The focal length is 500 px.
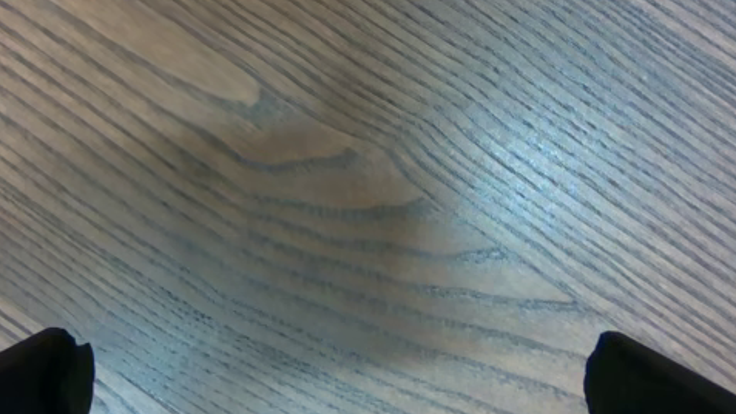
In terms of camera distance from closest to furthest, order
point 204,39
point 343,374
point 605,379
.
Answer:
point 605,379 < point 204,39 < point 343,374

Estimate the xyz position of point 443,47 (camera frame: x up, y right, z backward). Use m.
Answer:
(0.054, 0.025, -0.170)

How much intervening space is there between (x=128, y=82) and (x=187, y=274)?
0.072 m

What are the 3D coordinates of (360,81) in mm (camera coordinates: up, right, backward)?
(43, -3, -171)

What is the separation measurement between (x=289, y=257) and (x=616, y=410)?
117 millimetres

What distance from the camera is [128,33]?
6.53 inches

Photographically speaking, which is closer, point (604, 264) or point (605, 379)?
point (605, 379)

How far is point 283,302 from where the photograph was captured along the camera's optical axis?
183 mm

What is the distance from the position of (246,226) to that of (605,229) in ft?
0.414

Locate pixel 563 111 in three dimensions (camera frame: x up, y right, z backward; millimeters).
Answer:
(32, 66, -175)

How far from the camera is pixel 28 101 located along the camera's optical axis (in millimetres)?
169

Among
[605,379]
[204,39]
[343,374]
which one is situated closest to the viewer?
[605,379]

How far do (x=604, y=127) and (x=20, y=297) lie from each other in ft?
0.724

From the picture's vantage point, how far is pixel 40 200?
0.573ft

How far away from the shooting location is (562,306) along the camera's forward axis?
0.611 feet

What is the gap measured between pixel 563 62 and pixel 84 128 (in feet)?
0.555

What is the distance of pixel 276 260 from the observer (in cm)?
18.1

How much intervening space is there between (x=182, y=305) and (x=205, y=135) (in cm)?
6.4

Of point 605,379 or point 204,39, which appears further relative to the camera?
point 204,39

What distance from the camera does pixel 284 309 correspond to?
184 millimetres

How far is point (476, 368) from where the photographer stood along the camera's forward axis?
0.621 feet

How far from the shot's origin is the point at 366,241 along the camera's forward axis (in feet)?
0.591
